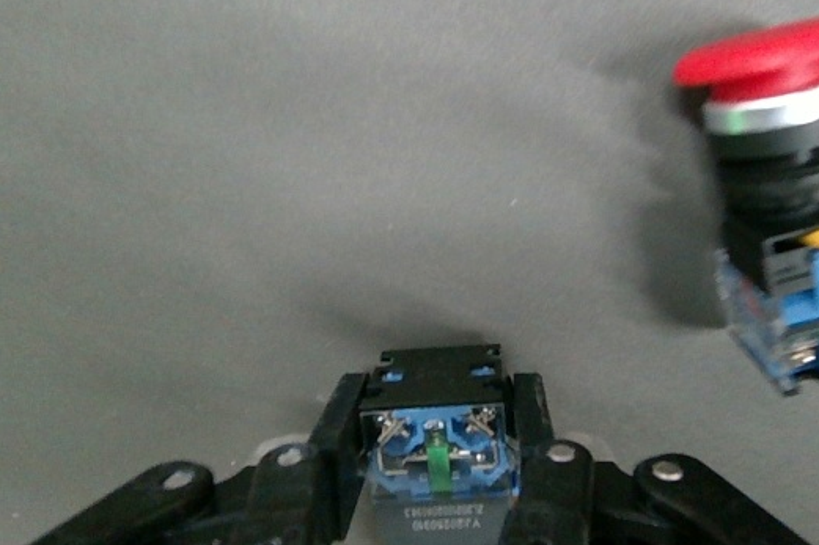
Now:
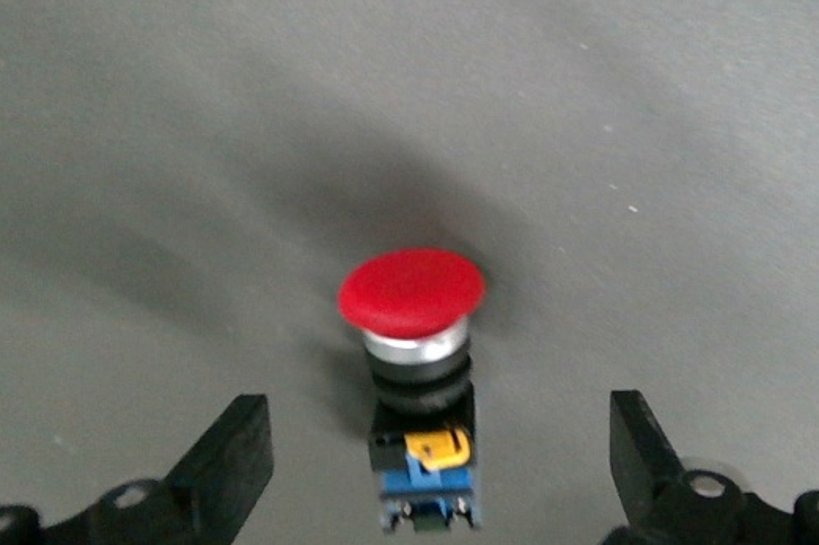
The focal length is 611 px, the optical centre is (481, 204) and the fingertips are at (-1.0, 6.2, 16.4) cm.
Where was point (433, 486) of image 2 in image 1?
out of view
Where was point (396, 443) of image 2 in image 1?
[794, 247]
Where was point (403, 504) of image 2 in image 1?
[807, 348]
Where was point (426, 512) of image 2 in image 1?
out of view
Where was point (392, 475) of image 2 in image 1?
[792, 302]
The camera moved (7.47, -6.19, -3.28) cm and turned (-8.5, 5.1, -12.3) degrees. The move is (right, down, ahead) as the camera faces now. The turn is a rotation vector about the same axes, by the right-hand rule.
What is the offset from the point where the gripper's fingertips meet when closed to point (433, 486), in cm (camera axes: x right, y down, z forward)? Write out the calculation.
Same point in image 1: out of view, so can't triangulate
Depth ≈ 16.9 cm
Right of the camera = (x − centre x) × depth ÷ focal length = (433 − 481) × 16.9 ÷ 611 = -1.3 cm
Down from the camera = (y − centre y) × depth ÷ focal length = (486 − 204) × 16.9 ÷ 611 = 7.8 cm
From the fingertips = (right, down, depth) − fingertips = (-1.3, 7.8, 16.9) − (-1.0, 6.2, 16.4) = (-0.3, 1.6, 0.5) cm
Would closing now pinch that exact spot? maybe
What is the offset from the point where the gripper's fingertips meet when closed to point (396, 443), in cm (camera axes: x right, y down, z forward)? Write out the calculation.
Same point in image 1: (794, 247)
Lens distortion: small
With the camera's turn undone = (794, 247) rotated by (8.5, -5.1, 12.3) degrees = (721, 214)
Disparity in x = 721 − 396 = 325 px
Pixels from centre = 721 − 481 = 240 px
Depth = (focal length × move right − pixels from centre × move ahead) ÷ disparity = (611 × 7.47 − 240 × (-3.28)) ÷ 325 = (4564.17 − (-787.2)) ÷ 325 = 5351.37 ÷ 325 = 16.5 cm
Right of the camera = (x − centre x) × depth ÷ focal length = (396 − 481) × 16.5 ÷ 611 = -2.3 cm
Down from the camera = (y − centre y) × depth ÷ focal length = (443 − 204) × 16.5 ÷ 611 = 6.5 cm
From the fingertips = (right, down, depth) − fingertips = (-2.3, 6.5, 16.5) − (-1.0, 6.2, 16.4) = (-1.3, 0.3, 0.1) cm
Would closing now pinch that exact spot? yes
